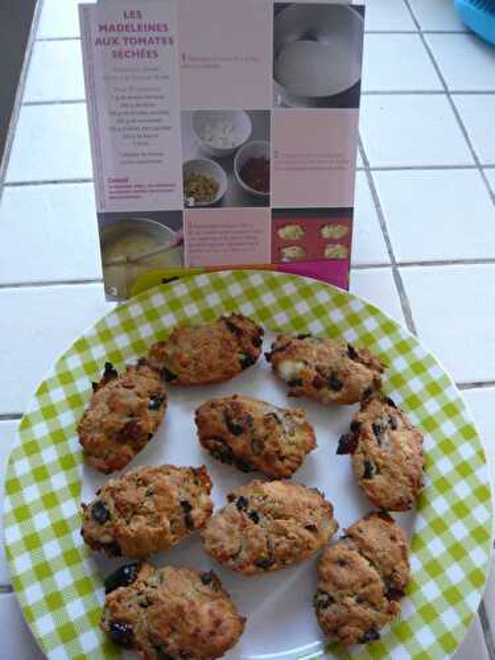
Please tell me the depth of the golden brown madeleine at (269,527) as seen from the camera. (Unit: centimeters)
66.9
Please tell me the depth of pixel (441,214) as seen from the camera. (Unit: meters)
0.894
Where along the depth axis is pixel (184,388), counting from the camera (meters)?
0.745
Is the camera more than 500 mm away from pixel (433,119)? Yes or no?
Yes.
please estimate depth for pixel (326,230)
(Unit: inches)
30.7
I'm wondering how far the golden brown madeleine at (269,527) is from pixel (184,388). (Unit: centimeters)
11.4
